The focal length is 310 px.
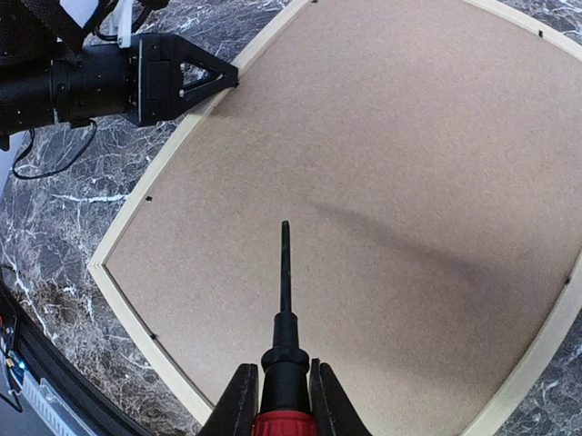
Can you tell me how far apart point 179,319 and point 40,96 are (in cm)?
20.1

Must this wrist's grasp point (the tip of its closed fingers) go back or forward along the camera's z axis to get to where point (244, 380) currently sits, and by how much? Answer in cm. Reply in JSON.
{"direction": "back", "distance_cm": 1.8}

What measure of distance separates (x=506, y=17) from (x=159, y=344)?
44.0cm

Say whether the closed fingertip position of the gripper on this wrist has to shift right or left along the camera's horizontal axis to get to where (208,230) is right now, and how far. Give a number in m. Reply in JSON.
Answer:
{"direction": "left", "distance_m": 0.061}

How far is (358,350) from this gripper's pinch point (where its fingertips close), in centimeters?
10.9

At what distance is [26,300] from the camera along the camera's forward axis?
34.0cm

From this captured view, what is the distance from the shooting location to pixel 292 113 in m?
0.248

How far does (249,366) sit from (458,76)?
0.248 meters

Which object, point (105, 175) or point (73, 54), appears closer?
point (73, 54)

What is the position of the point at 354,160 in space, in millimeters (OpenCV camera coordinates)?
(52, -42, 219)

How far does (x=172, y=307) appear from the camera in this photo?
9.70 inches

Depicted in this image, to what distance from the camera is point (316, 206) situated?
221 mm

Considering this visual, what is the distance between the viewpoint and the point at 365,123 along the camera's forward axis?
0.731 ft

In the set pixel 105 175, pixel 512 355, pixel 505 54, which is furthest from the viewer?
pixel 105 175

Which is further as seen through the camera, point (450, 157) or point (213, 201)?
point (213, 201)

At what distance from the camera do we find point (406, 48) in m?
0.226

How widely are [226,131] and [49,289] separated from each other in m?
0.312

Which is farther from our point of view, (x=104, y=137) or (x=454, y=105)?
(x=104, y=137)

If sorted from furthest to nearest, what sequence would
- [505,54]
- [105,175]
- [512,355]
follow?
[105,175] → [505,54] → [512,355]

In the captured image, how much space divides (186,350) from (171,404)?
59 millimetres

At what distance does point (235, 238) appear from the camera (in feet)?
0.784

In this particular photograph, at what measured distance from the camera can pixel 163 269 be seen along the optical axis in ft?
0.850

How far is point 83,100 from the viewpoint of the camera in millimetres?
172

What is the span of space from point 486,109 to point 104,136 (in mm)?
418

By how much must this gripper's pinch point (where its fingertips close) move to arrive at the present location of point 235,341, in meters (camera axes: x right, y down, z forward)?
(-0.036, 0.040, 0.125)

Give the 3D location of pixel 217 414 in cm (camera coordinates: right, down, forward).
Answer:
(-1.5, 4.5, 6.1)

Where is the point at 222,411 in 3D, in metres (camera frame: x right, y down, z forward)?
(-0.014, 0.045, 0.062)
